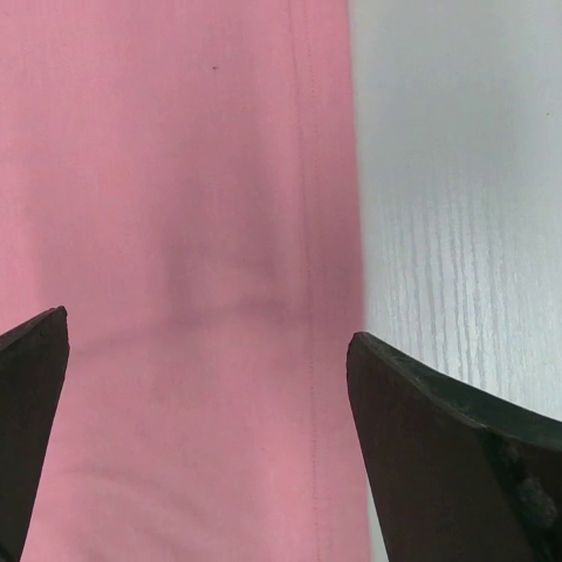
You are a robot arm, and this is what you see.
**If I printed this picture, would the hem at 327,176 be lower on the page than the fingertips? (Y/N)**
N

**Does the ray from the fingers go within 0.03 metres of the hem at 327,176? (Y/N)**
N

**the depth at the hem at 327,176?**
0.217 metres

